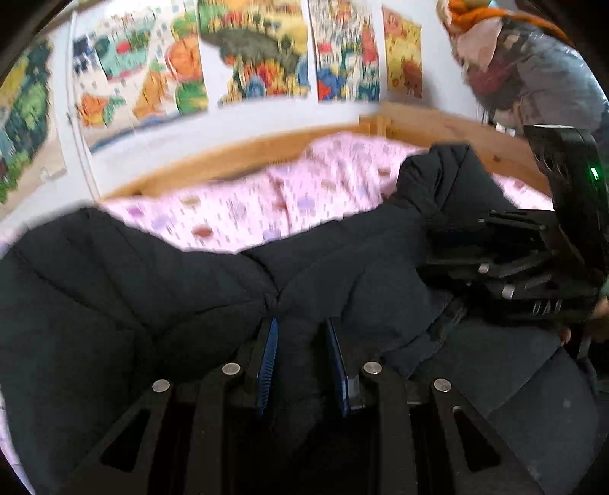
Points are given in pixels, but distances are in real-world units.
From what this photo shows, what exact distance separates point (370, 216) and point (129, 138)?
44.1cm

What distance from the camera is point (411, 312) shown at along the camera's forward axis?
112 mm

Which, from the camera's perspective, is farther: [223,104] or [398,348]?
[223,104]

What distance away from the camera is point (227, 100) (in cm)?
37.6

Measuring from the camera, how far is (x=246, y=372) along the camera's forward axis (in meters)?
0.073

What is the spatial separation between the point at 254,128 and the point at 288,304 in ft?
1.519

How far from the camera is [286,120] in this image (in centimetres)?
47.4

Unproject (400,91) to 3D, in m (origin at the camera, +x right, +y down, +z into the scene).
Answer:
(0.350, -0.603, 0.601)

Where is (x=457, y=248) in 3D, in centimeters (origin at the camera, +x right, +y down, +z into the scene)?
(13.1, -1.3, 16.4)

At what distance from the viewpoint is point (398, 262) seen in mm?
141

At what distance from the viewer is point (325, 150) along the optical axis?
348 mm

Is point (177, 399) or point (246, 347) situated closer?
point (177, 399)

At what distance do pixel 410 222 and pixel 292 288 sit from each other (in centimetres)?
11.8

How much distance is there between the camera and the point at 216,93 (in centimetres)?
35.5

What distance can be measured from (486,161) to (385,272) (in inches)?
19.74

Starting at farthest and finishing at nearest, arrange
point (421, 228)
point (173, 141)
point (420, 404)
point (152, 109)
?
point (173, 141), point (152, 109), point (421, 228), point (420, 404)

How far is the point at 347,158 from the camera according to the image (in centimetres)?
31.7

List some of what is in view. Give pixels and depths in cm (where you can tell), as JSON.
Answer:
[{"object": "big dark navy puffer jacket", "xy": [152, 289]}, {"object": "pink patterned sheet", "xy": [244, 209], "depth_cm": 22.2}]
